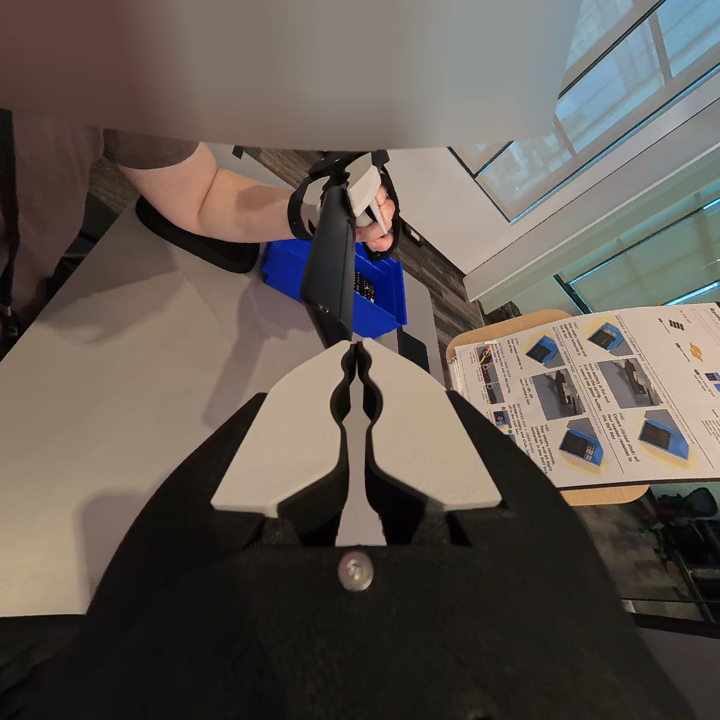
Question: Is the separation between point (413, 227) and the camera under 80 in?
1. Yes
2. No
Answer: 2

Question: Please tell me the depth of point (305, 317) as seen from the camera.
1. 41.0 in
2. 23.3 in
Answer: 2

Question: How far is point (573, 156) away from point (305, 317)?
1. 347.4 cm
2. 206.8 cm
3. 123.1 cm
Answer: 1

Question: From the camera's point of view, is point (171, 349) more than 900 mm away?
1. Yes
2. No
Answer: 2

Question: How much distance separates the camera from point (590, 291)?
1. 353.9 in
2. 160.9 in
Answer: 2

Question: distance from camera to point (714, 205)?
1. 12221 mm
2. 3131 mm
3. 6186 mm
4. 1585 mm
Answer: 2

